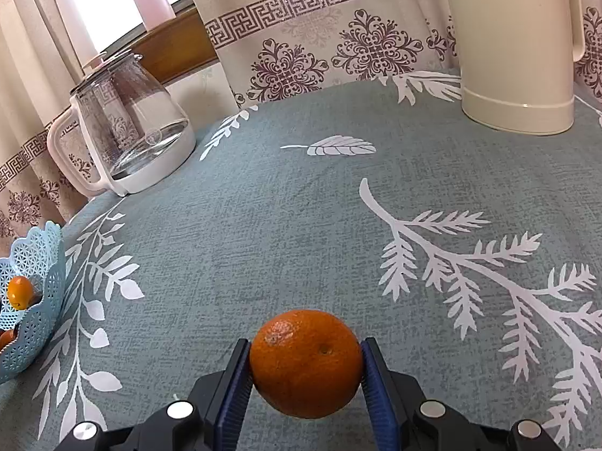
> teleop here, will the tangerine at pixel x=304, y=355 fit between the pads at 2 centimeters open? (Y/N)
N
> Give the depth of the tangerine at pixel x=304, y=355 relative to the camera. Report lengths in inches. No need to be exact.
approx. 4 inches
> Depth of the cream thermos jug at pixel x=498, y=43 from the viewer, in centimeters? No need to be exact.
approx. 20 centimeters
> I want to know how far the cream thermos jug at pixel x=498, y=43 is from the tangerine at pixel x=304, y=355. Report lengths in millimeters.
approx. 283 millimeters
